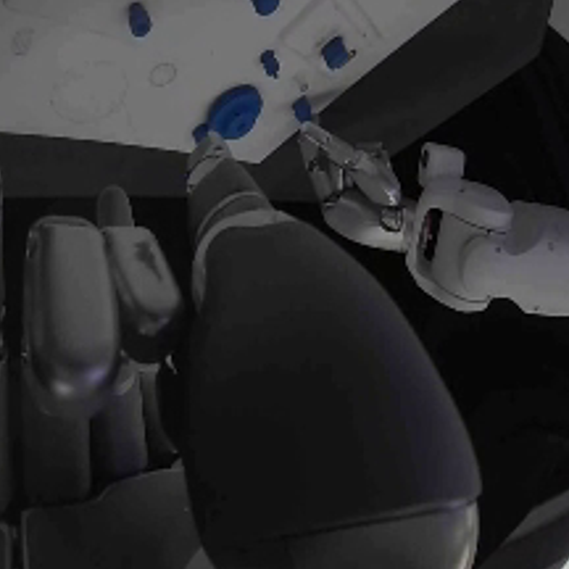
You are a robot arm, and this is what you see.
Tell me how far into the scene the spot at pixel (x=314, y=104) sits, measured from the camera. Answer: about 42 centimeters
